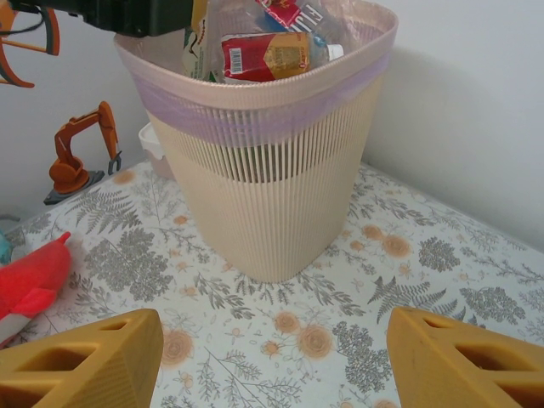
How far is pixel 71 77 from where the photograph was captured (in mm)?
585

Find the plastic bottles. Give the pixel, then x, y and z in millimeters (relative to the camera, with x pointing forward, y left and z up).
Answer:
(272, 55), at (335, 0, 148)

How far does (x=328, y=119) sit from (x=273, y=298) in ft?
0.851

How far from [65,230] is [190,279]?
25.0 centimetres

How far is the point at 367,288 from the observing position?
1.496 ft

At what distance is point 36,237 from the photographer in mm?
545

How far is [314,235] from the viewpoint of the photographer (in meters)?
0.428

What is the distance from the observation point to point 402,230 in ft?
1.718

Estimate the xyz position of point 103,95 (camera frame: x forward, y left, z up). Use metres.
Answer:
(0.639, 0.326, 0.207)

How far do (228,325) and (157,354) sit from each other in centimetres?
35.2

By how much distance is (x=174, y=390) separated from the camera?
374 millimetres

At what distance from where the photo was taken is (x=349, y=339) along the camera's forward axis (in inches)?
16.03

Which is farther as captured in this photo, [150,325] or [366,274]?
[366,274]

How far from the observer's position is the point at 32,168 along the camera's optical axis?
0.610 meters

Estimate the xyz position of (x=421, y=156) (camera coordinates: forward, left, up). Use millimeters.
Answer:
(607, -270, 85)

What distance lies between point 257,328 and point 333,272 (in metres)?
0.132

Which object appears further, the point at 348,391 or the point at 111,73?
the point at 111,73

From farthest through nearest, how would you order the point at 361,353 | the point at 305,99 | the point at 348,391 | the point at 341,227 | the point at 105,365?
the point at 341,227, the point at 361,353, the point at 348,391, the point at 305,99, the point at 105,365
